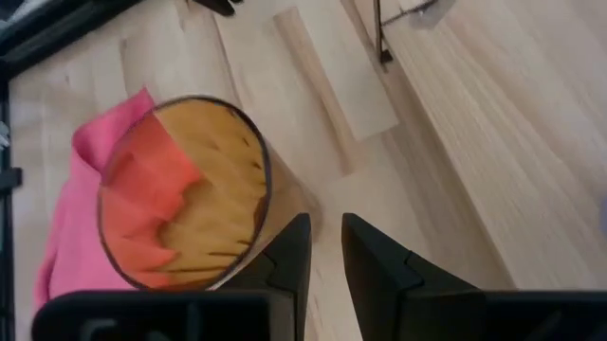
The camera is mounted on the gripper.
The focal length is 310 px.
> Which of the two, point 498,162 or point 40,43, is further from the camera?
point 40,43
> Tell me how far into the scene point 512,161 sits, measured from the camera. Report lengths in centimeters. Just the number.
20.0
> Who's farther from the camera here, point 88,184 or point 414,226?
point 88,184
> What's the camera's distance to point 496,54 (centimeters)? Just the number.
21.9
